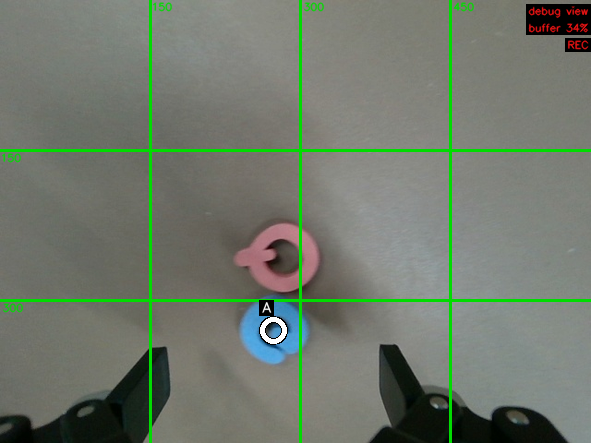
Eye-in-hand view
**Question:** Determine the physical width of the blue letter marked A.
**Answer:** 3.2 cm.

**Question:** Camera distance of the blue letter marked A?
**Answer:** 17.2 cm.

